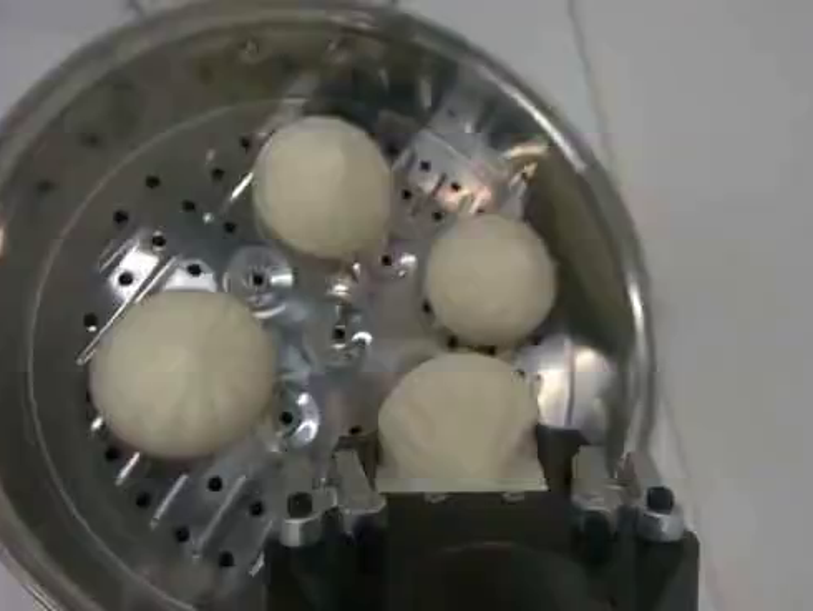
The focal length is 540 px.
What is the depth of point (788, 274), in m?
0.481
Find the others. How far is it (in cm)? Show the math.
Pixel: (181, 372)
Endpoints: (182, 291), (182, 459)
Apparent size = 459 − 291 = 168 px
Real size ≈ 6.9 cm
Depth = focal length × real size ÷ apparent size = 540 × 6.9 ÷ 168 = 22.2 cm
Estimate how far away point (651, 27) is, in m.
0.525
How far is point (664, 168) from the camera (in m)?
0.526
